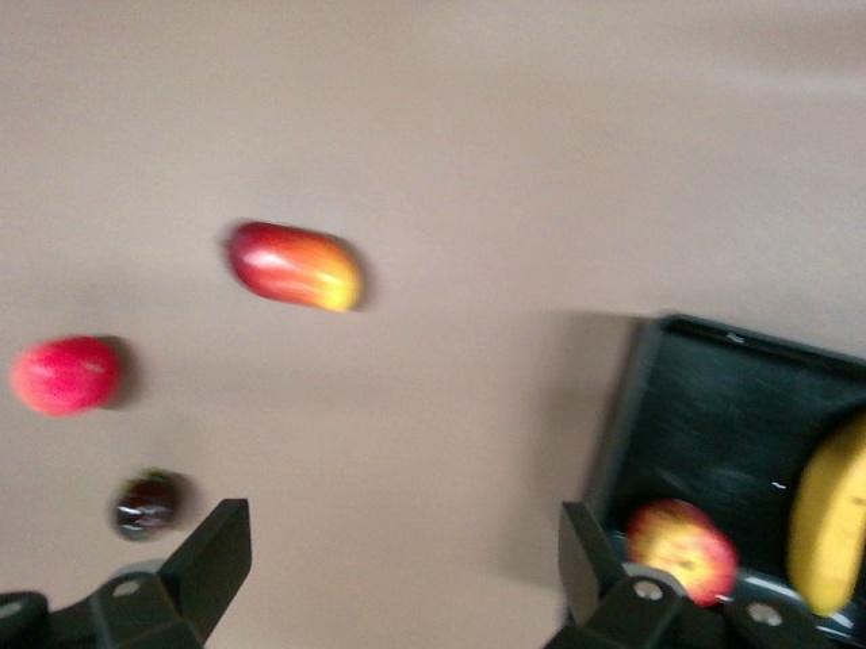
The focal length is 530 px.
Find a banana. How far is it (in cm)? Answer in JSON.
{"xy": [828, 521], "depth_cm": 38.6}
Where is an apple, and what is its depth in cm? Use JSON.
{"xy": [685, 546], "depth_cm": 38.7}
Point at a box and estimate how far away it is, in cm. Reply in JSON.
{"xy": [705, 406], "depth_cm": 43.4}
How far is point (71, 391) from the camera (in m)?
0.47
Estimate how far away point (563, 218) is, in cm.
43.8
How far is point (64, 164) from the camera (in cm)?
50.7
